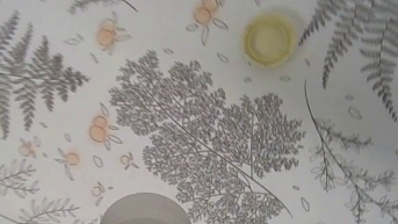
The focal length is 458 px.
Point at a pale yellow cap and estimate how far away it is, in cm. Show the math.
Position in the image: (270, 38)
Endpoints: (244, 39), (296, 39)
Size in pixels = 296 - 244 = 52 px
Physical size ≈ 2.9 cm
Depth = focal length × physical size / size in pixels = 458 × 2.9 / 52 = 25.5 cm
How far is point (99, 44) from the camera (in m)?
0.286
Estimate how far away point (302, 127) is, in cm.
26.7
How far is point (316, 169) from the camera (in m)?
0.268
